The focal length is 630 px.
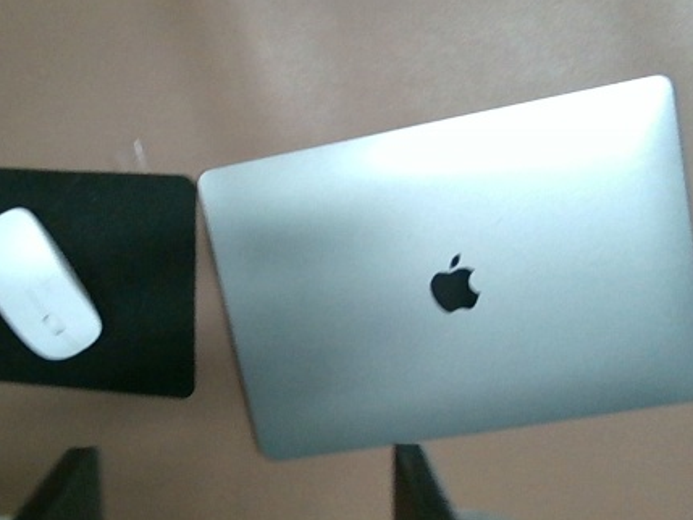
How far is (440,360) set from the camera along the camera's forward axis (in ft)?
1.423

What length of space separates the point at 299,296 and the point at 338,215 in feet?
0.201

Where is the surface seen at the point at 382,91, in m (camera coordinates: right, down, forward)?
(0.023, -0.110, 0.407)

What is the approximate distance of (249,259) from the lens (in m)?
0.424

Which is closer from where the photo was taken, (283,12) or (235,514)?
(283,12)

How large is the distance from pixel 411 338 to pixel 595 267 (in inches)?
5.00

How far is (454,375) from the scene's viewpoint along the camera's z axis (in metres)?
0.435

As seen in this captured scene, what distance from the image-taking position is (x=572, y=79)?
40.2cm

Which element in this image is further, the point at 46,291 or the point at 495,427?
the point at 495,427

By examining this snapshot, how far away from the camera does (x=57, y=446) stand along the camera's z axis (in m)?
0.461

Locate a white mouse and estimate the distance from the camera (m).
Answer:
(34, 307), 0.417 m

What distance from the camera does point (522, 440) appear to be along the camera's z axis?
1.469ft

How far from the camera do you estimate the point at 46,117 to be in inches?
16.33

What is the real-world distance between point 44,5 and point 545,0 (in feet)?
1.080

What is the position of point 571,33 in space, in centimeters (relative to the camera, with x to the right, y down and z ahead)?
(13.9, -14.2, 39.7)

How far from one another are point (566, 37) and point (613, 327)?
18.8 centimetres

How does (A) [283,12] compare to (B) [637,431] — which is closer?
(A) [283,12]

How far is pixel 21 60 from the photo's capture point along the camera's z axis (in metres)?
0.408
